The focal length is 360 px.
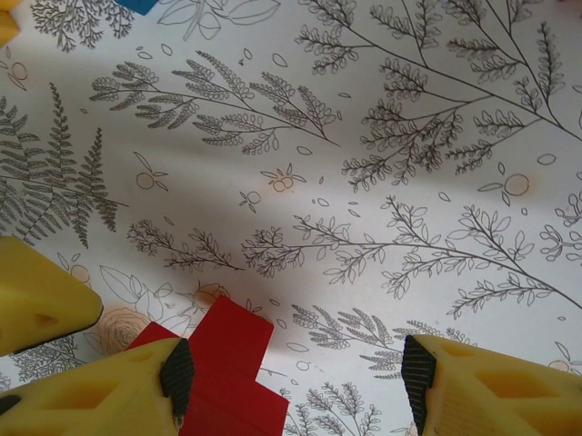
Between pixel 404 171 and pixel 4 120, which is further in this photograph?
pixel 4 120

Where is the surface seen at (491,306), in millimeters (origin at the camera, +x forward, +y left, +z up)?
(157, -88, -40)

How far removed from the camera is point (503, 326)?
0.16 meters

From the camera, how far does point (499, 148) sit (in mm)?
138

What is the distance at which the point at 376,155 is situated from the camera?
14.6cm

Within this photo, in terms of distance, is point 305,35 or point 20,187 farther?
point 20,187

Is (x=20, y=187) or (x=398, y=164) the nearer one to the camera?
(x=398, y=164)

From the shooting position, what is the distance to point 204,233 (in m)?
0.17

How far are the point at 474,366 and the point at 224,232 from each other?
119 mm

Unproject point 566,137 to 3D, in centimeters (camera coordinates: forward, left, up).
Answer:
(13.3, -10.4, 3.0)

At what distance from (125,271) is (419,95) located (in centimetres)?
16.0

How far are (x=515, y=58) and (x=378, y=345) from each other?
0.13 m

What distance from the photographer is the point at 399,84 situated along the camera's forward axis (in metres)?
0.14

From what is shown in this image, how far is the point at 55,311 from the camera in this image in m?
0.10

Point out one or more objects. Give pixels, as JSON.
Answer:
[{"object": "red brick", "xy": [227, 363]}]

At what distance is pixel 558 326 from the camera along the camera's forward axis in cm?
15.5

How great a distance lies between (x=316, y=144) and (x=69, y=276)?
103 mm

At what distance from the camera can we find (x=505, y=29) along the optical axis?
0.13 metres
